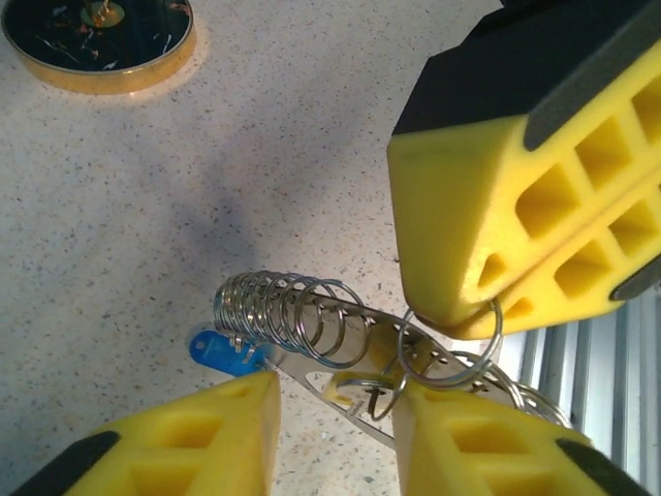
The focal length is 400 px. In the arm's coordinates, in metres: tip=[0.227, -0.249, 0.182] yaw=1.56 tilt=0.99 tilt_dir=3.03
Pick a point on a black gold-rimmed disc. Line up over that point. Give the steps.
Black gold-rimmed disc: at (122, 52)
Where the gripper would land: (292, 442)
Gap right in the picture ≈ -0.162 m
Gap up in the picture ≈ 0.292 m
Picture right, in the arm's axes = (cos(yaw), sin(yaw)) = (cos(1.56), sin(1.56)) = (0.011, 1.000)
Picture up, in the arm's axes = (-sin(yaw), cos(yaw)) = (-1.000, 0.011)
Move = gap right * picture right + gap up * picture up = -0.162 * (0.011, 1.000) + 0.292 * (-1.000, 0.011) = (-0.294, -0.159) m
Target = tip + move = (0.227, -0.249) + (-0.294, -0.159) = (-0.067, -0.408) m
Distance to move = sqrt((-0.294)^2 + (-0.159)^2) = 0.334 m
Lined up before moving (within 0.02 m)? 0.334 >= 0.02, so no
